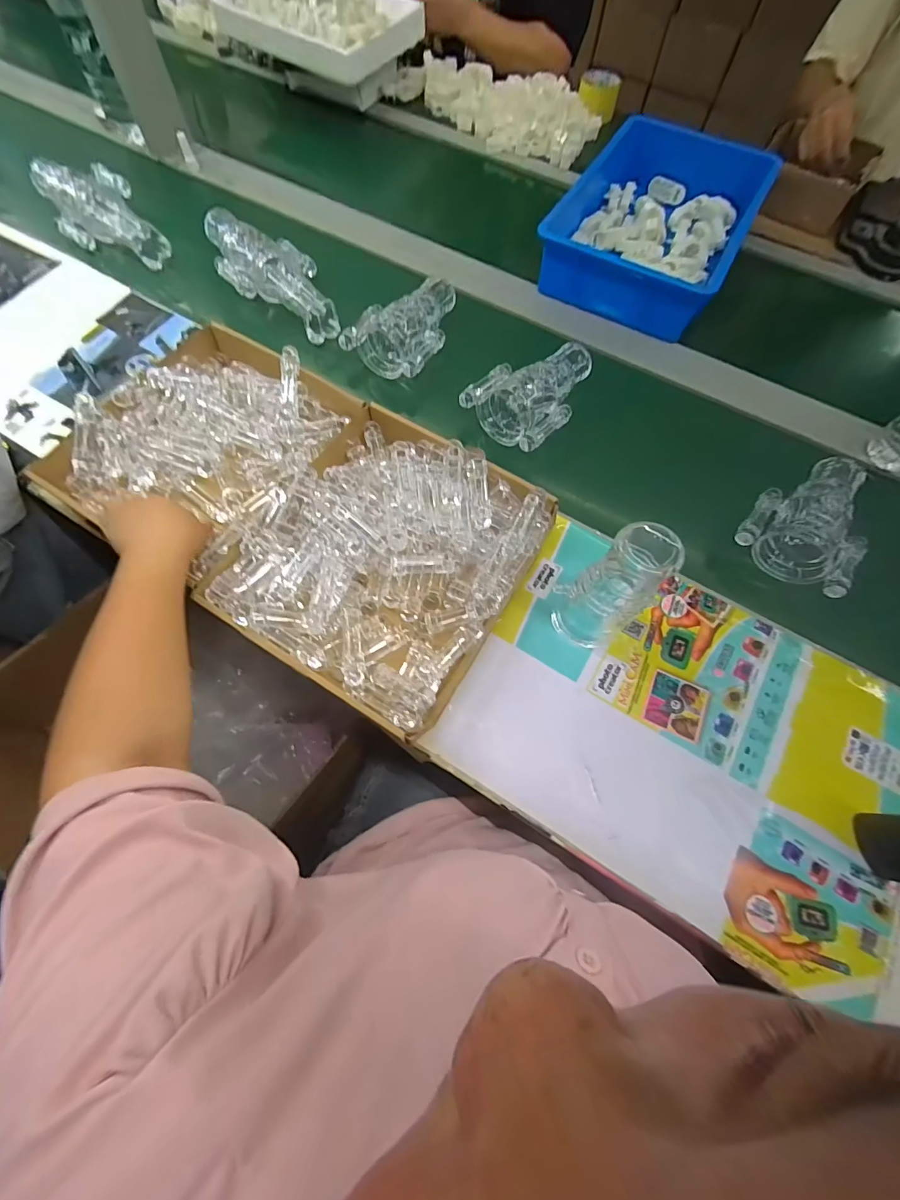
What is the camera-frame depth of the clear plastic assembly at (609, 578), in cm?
43.4
